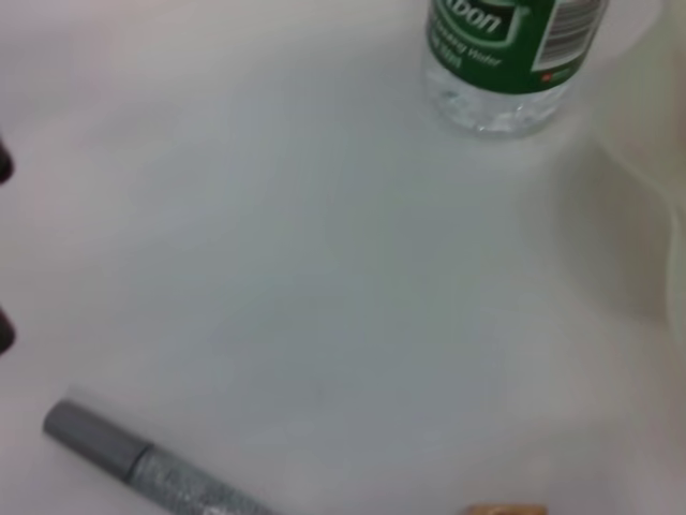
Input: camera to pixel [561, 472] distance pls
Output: about 0.203 m
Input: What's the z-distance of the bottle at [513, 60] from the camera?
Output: about 0.215 m
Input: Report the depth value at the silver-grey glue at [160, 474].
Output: about 0.191 m
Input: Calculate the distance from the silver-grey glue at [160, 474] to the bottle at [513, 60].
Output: about 0.170 m
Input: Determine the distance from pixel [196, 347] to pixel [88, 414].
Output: about 0.038 m
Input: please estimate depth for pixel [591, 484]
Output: about 0.202 m
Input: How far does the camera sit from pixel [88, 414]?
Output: about 0.205 m
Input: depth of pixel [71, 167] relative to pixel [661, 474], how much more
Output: about 0.047 m
